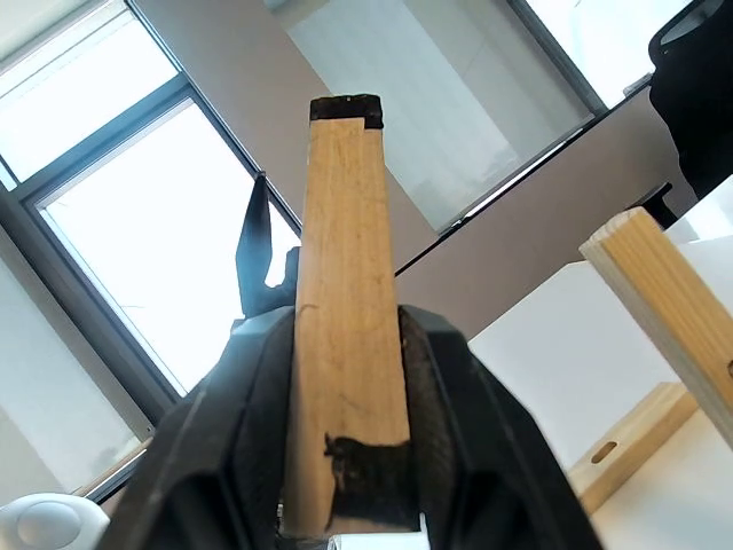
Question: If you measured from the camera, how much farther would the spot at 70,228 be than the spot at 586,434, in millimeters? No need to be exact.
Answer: ~1105mm

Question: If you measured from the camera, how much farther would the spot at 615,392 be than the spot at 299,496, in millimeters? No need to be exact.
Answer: ~352mm

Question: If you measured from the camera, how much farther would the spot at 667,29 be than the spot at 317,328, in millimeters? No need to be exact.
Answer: ~1084mm

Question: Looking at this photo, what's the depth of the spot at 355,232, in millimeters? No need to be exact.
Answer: ~104mm

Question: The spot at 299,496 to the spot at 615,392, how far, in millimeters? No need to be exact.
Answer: ~486mm

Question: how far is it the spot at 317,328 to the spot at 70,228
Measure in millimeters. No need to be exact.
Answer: ~1897mm

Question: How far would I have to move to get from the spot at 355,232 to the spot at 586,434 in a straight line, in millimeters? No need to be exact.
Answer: ~436mm

